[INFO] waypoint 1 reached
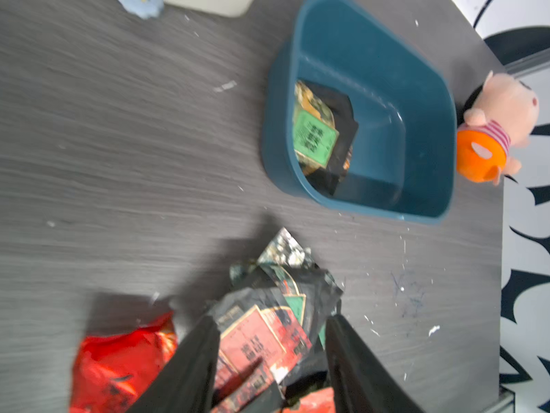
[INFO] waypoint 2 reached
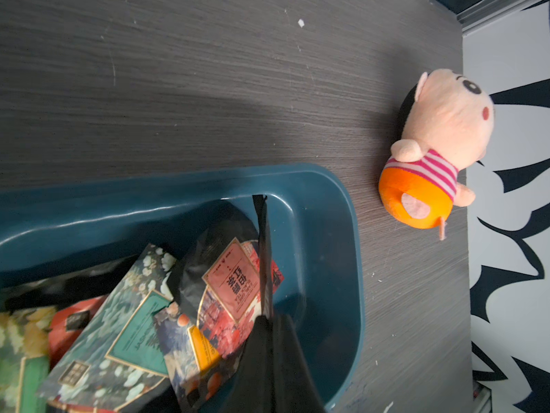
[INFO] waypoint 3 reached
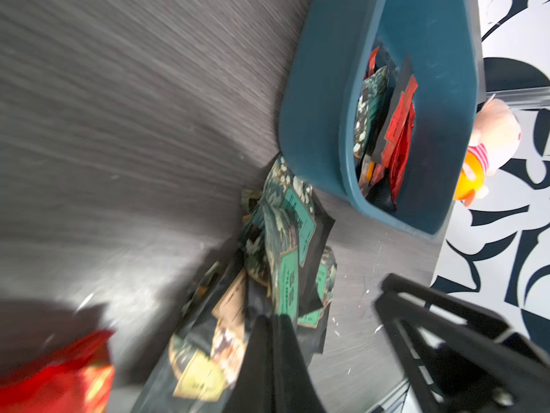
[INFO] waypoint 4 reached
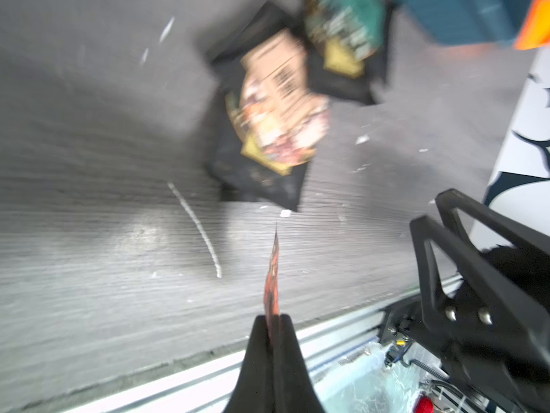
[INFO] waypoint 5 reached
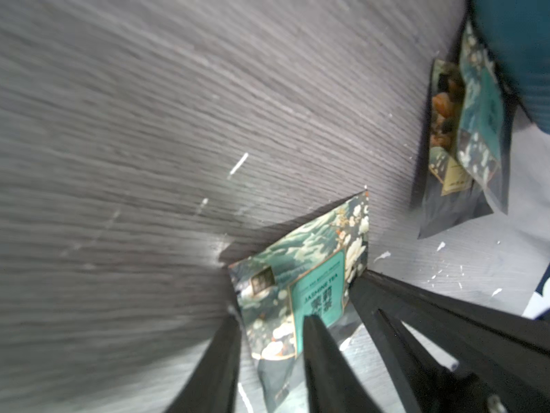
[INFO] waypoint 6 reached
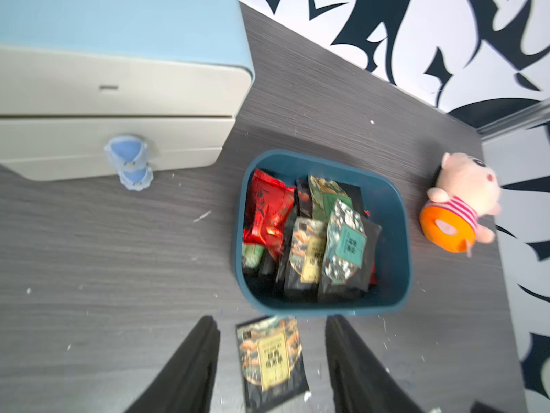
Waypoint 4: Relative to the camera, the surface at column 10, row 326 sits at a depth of 4.4 inches.
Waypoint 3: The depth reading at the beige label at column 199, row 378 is 5.3 inches.
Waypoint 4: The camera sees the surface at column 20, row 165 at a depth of 3.9 inches.
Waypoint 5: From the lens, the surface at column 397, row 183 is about 5.0 inches away.
